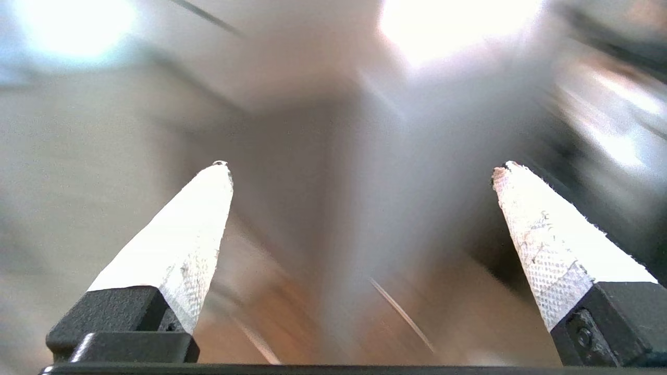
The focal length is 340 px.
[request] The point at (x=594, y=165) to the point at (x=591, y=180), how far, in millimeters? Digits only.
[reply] 42
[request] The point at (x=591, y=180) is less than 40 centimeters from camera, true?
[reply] no
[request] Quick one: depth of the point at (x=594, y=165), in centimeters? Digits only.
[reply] 90.9
